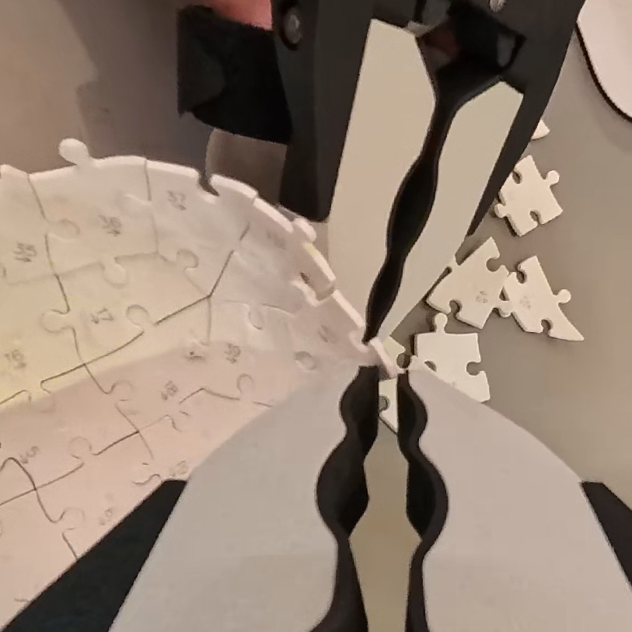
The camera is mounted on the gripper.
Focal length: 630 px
* **greater camera distance (point 592,288, point 370,312):** point 592,288
* **front-most of point 375,34, point 557,223:** point 375,34
* **point 439,43 distance from viewpoint:** 17.7 centimetres
* **point 420,382 depth estimate:** 11.6 centimetres
* **estimated 3D distance, point 592,288 to point 557,223:** 3.3 centimetres
* **dist point 439,43 to point 375,34:** 4.9 centimetres
